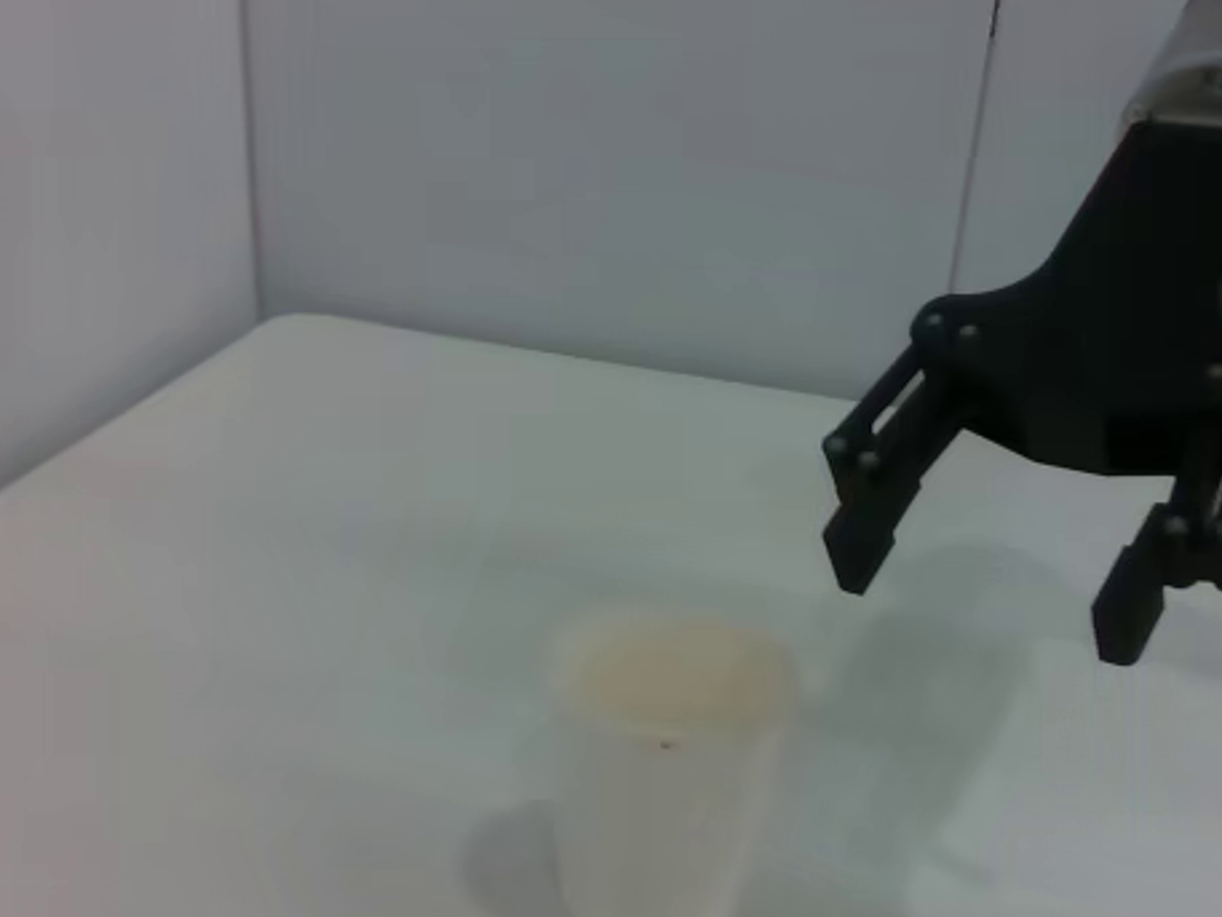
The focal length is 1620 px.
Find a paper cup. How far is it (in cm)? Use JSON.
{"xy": [661, 779], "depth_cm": 42.7}
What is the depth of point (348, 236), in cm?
89.6
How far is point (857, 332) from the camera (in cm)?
86.6
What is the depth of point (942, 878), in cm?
51.4
